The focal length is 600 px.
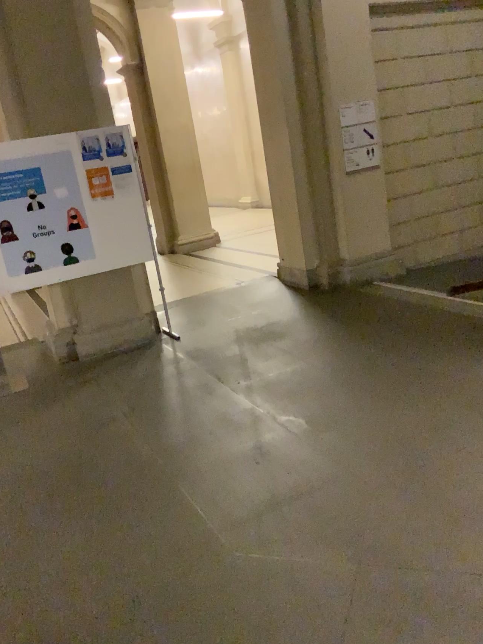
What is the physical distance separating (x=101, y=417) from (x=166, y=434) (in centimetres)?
64

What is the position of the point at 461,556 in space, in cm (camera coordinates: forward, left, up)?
(227, -82, -87)

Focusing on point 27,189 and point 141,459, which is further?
point 27,189

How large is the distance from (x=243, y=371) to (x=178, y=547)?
6.51 feet

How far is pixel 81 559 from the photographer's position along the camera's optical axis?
2616 mm

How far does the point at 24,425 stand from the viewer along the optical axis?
415cm

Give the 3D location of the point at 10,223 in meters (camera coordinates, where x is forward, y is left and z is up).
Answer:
(4.91, 1.90, 0.81)

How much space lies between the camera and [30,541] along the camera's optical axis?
9.20 ft

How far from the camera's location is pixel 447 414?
10.9 ft

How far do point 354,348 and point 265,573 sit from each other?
7.92ft

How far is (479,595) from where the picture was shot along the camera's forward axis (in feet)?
6.80

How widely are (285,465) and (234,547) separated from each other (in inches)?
26.2

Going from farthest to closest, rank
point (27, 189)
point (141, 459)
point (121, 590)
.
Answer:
1. point (27, 189)
2. point (141, 459)
3. point (121, 590)

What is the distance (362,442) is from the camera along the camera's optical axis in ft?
10.5

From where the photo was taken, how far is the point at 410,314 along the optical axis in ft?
16.4

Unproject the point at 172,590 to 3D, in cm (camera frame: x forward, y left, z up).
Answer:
(233, 27, -103)

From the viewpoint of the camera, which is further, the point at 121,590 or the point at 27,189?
the point at 27,189

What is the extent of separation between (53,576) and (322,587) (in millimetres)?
1135

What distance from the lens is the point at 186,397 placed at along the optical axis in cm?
417

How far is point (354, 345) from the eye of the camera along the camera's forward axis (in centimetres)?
456

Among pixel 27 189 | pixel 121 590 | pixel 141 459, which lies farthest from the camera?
pixel 27 189

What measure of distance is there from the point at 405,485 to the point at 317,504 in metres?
0.41
